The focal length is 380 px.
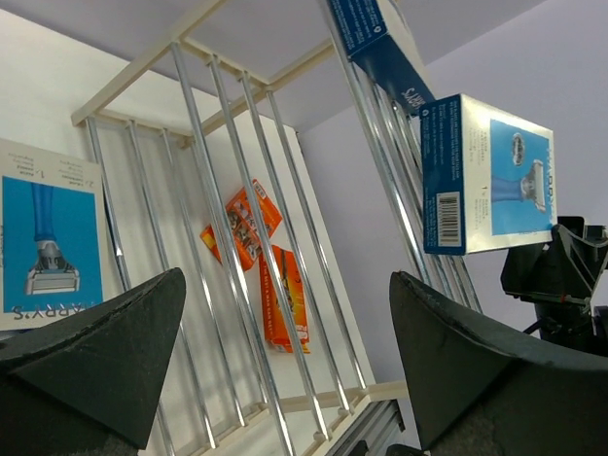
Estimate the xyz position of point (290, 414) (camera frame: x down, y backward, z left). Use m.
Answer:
(0.312, -0.633, 0.023)

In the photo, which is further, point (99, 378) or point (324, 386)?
point (324, 386)

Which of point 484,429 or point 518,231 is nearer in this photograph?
point 484,429

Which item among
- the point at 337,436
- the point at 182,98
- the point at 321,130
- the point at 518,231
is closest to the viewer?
the point at 518,231

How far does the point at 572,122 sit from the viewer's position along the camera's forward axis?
78.6 cm

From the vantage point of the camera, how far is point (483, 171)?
0.926 ft

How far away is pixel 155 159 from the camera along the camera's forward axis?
0.573 meters

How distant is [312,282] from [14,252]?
1.905 ft

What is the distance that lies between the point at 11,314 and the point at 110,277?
12.7cm

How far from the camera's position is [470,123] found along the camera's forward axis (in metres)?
0.269

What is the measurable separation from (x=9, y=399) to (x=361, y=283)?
0.981 metres

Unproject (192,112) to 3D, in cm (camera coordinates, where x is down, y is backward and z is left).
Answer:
(-11.5, -38.1, 11.2)

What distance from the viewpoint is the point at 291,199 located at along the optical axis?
0.892 metres

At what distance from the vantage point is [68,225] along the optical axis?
0.399 metres

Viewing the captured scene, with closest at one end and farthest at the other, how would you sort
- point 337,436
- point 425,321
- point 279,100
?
1. point 425,321
2. point 337,436
3. point 279,100

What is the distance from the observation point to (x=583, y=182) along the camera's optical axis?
779mm

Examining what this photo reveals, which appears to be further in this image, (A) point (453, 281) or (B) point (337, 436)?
(B) point (337, 436)

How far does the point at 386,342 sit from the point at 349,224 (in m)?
0.322

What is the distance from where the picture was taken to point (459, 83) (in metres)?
0.888

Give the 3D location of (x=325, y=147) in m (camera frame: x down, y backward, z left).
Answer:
(-0.222, -1.056, -0.059)

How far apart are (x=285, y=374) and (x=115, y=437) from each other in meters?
0.599

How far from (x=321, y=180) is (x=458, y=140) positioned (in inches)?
31.71

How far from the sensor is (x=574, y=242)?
15.69 inches
